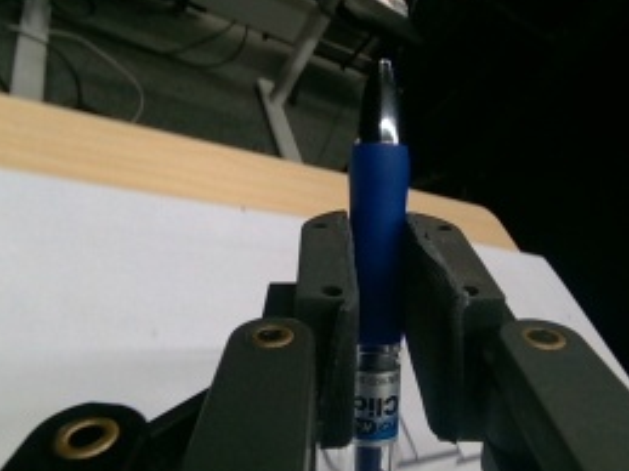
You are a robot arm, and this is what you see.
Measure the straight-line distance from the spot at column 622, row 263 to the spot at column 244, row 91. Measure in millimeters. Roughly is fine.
The spot at column 622, row 263 and the spot at column 244, row 91 are 1287 mm apart.
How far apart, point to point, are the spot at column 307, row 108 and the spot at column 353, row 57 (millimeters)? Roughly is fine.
The Euclidean distance from the spot at column 307, row 108 to the spot at column 353, row 57 measures 421 mm.
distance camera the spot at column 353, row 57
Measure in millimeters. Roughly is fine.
Looking through the camera, the spot at column 353, row 57 is about 2253 mm away.
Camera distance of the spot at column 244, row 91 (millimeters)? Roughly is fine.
The spot at column 244, row 91 has a depth from the camera of 1840 mm.
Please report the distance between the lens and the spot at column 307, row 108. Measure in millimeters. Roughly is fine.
The estimated depth of the spot at column 307, row 108 from the camera is 2001 mm.
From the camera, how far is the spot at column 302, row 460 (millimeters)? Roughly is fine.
Relative to the camera, the spot at column 302, row 460 sits at a depth of 52 mm.
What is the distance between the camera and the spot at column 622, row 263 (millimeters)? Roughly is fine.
The distance from the camera to the spot at column 622, row 263 is 1179 mm.
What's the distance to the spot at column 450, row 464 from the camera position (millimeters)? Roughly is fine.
The spot at column 450, row 464 appears at a camera distance of 322 mm.
